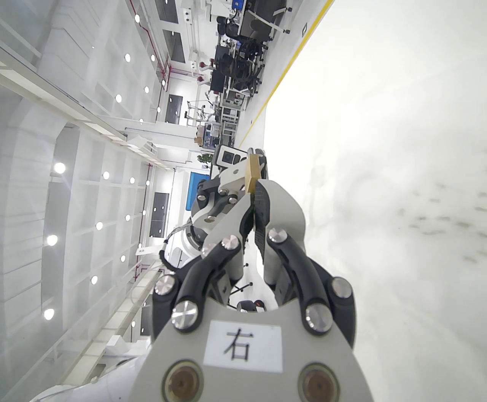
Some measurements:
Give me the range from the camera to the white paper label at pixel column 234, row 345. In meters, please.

0.052

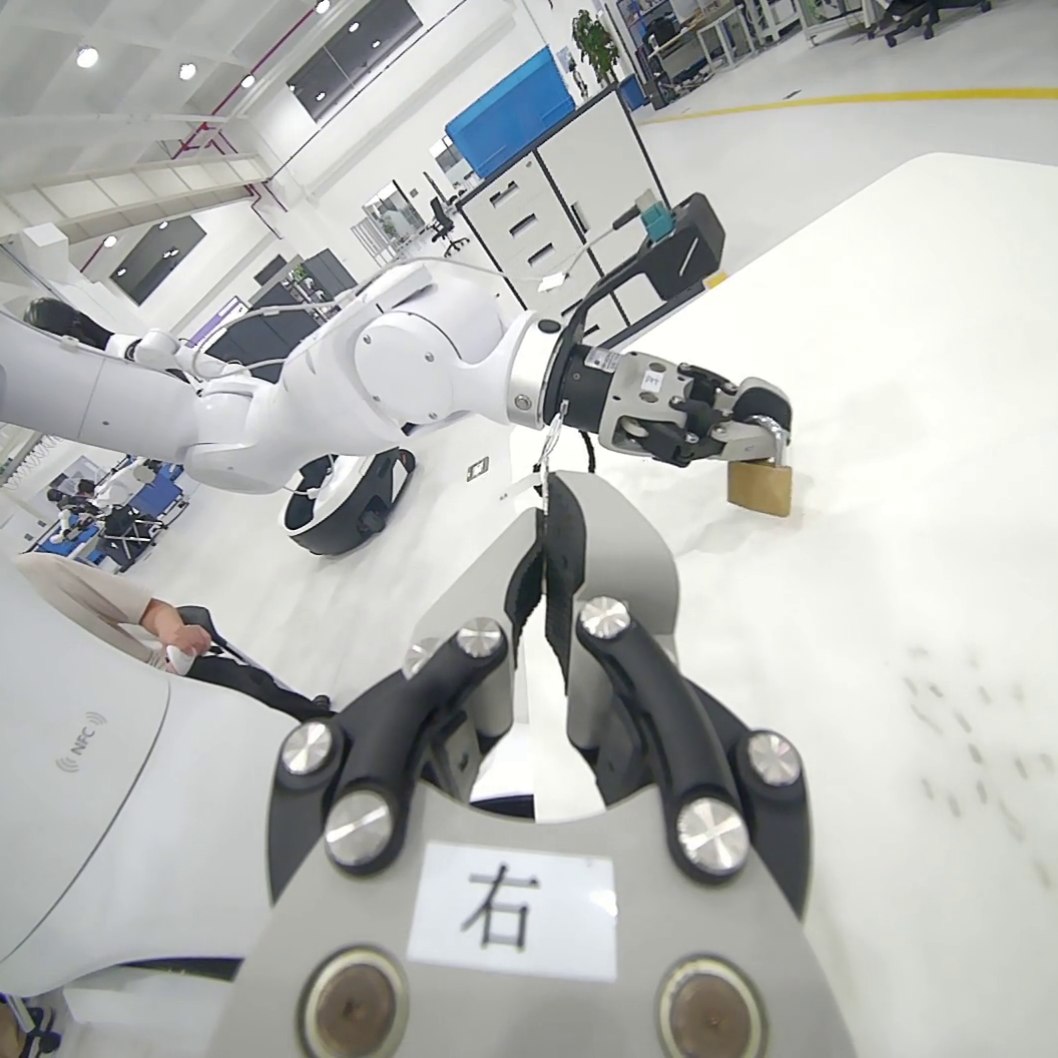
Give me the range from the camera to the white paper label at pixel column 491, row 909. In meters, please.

0.052

